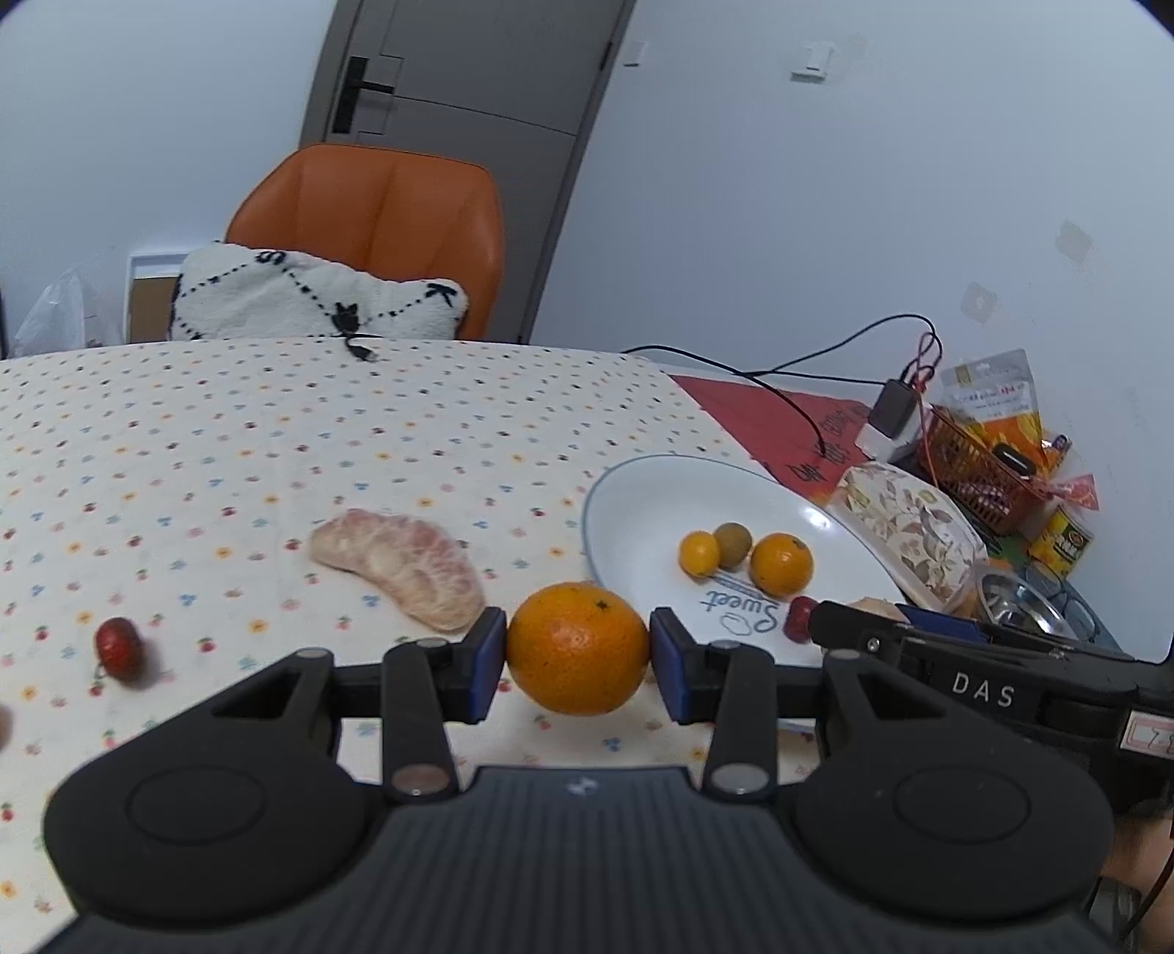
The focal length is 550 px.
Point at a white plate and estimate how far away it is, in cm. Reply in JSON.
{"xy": [637, 511], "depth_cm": 31.9}
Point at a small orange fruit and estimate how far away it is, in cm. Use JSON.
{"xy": [698, 555], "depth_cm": 30.2}
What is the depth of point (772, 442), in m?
0.539
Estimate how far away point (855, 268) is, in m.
0.852
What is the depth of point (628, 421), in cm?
47.0
